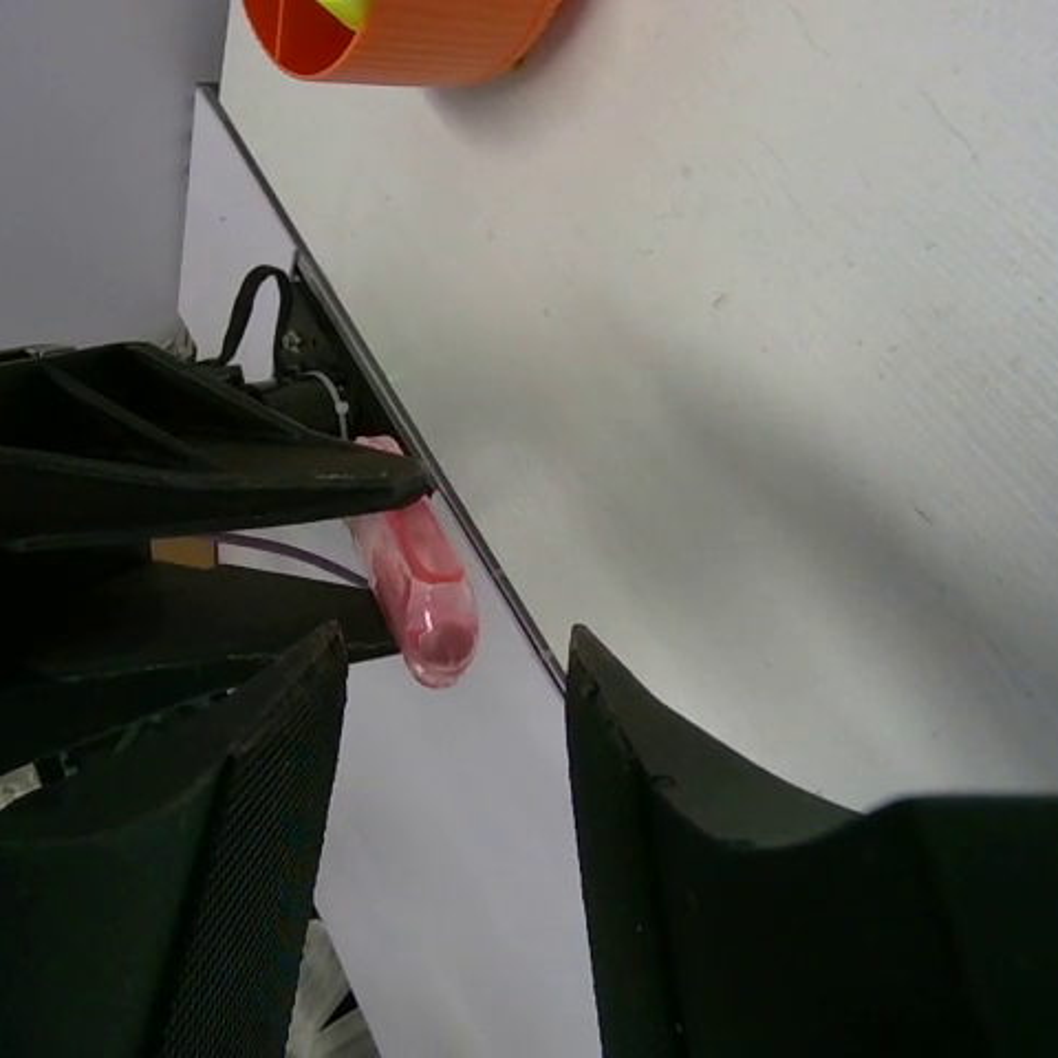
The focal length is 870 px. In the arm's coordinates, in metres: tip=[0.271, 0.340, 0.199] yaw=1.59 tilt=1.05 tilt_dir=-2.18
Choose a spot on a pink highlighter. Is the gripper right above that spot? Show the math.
Pink highlighter: at (419, 583)
Going straight down, the gripper lands at: (986, 476)
Offset right in the image ≈ -0.001 m
Offset up in the image ≈ 0.011 m, ignoring height (the point only appears below the landing spot because of the viewpoint)
Image right, in the arm's axes = (cos(yaw), sin(yaw)) = (cos(1.59), sin(1.59)) = (-0.019, 1.000)
Image up, in the arm's axes = (-sin(yaw), cos(yaw)) = (-1.000, -0.019)
Move = offset right * image right + offset up * image up = -0.001 * (-0.019, 1.000) + 0.011 * (-1.000, -0.019) = (-0.011, -0.001) m
Goal = tip + move = (0.271, 0.340) + (-0.011, -0.001) = (0.260, 0.339) m
Distance to move = sqrt((-0.011)^2 + (-0.001)^2) = 0.011 m
Lined up (within 0.02 m)? 0.011 < 0.02, so yes
